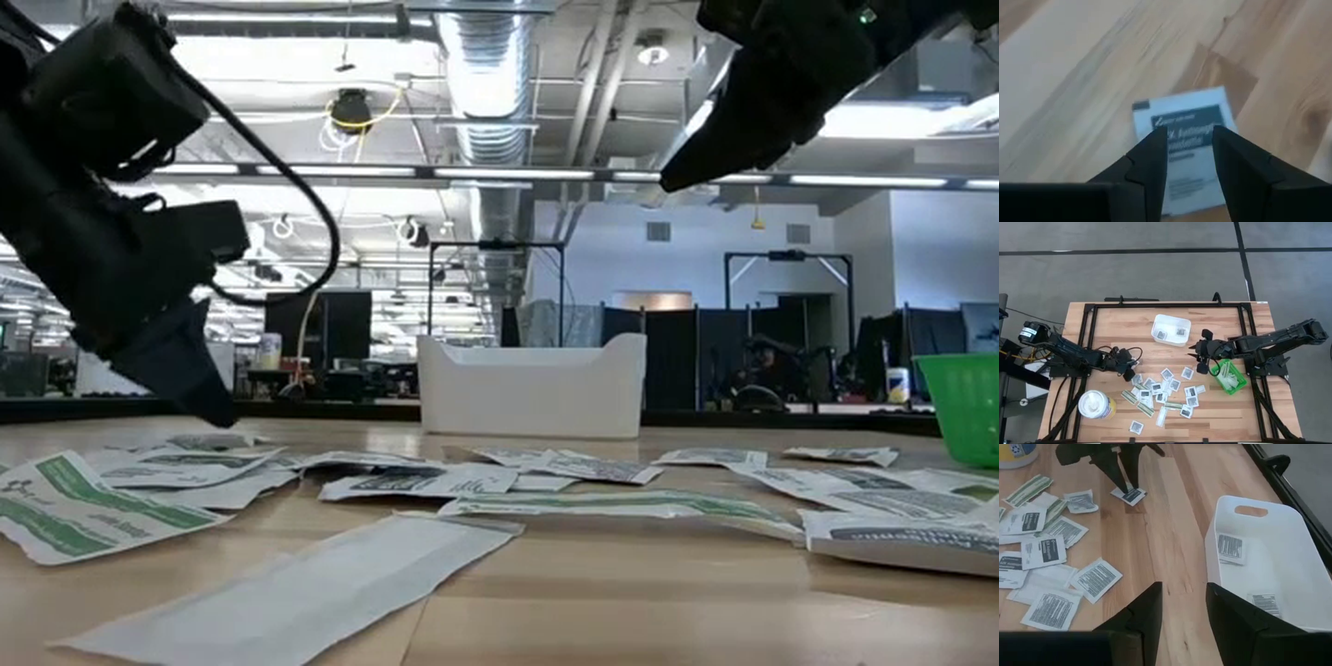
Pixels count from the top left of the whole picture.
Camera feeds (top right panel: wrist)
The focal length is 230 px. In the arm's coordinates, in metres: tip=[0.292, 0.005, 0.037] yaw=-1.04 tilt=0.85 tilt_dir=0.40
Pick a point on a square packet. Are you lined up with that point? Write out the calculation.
Square packet: pixel (1186, 145)
Going straight down, the gripper lands at: (1187, 143)
Offset right in the image ~ -0.001 m
Offset up in the image ~ -0.001 m
Image right, in the arm's axes = (cos(yaw), sin(yaw)) = (cos(-1.04), sin(-1.04)) = (0.506, -0.862)
Image up, in the arm's axes = (-sin(yaw), cos(yaw)) = (0.862, 0.506)
Move = offset right * image right + offset up * image up = -0.001 * (0.506, -0.862) + (-0.001) * (0.862, 0.506) = (-0.001, 0.000) m
Target = tip + move = (0.292, 0.005) + (-0.001, 0.000) = (0.291, 0.005) m
Length of the move = sqrt((-0.001)**2 + 0.000**2) = 0.001 m
Lined up (within 0.02 m)? 0.001 < 0.02, so yes
